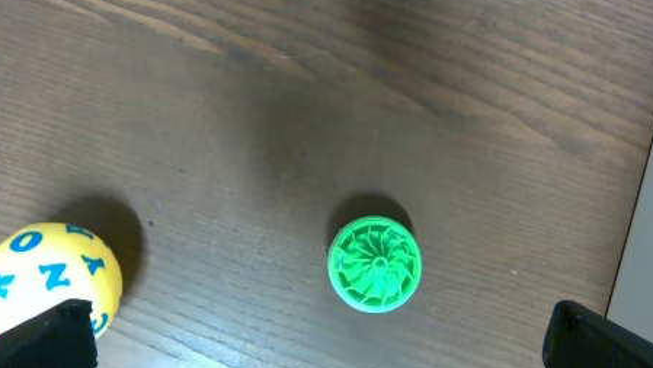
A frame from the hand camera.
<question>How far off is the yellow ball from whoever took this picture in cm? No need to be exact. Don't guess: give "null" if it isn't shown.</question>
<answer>21 cm</answer>
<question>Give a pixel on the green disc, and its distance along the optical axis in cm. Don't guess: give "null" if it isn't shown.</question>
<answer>(374, 262), 26 cm</answer>
